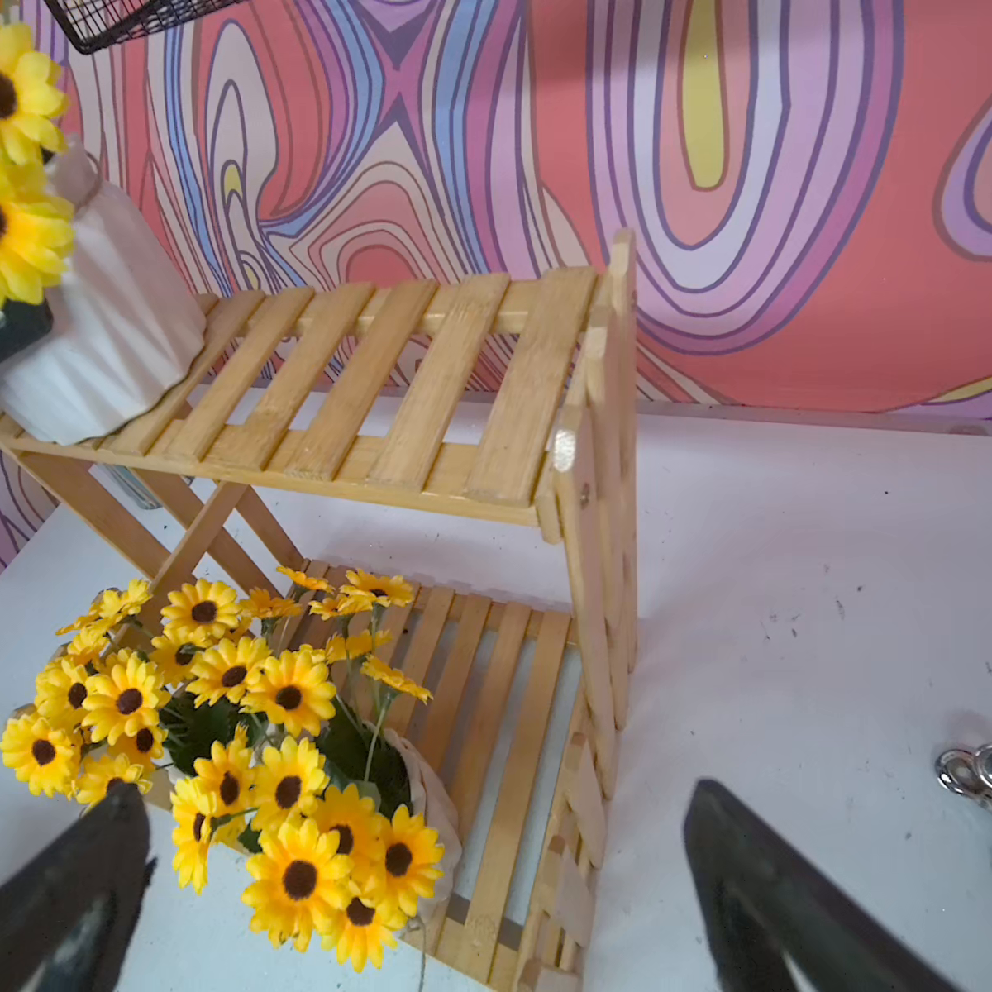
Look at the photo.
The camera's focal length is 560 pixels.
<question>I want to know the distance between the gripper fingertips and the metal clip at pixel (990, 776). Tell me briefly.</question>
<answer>Something like 36.9cm.</answer>
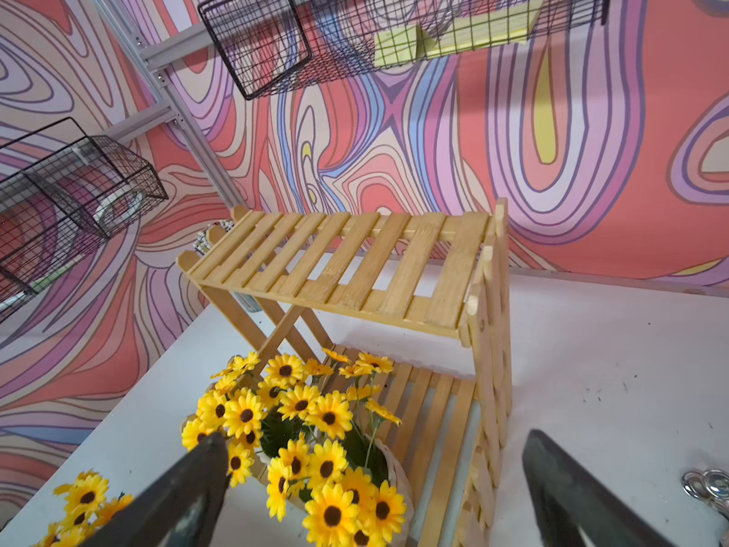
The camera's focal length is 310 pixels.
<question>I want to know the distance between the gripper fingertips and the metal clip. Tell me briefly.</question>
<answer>Something like 39.9cm.</answer>
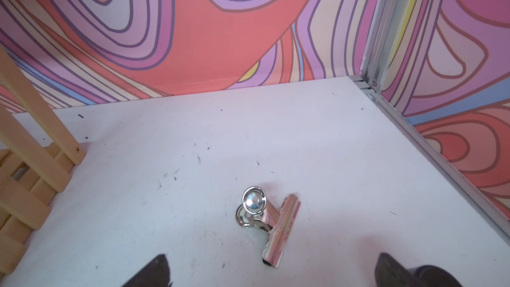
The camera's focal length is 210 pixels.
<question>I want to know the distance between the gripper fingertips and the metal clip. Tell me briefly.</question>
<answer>Something like 10.1cm.</answer>
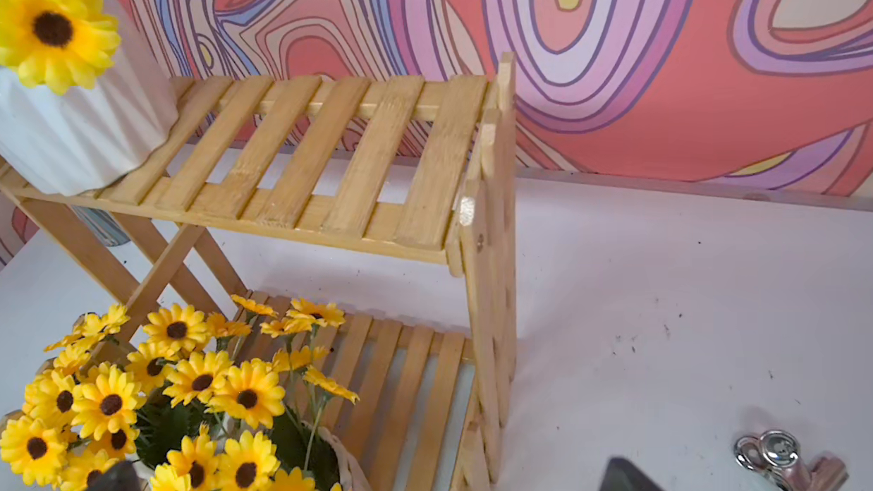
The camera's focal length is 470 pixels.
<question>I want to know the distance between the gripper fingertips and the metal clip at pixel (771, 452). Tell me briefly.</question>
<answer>Something like 38.5cm.</answer>
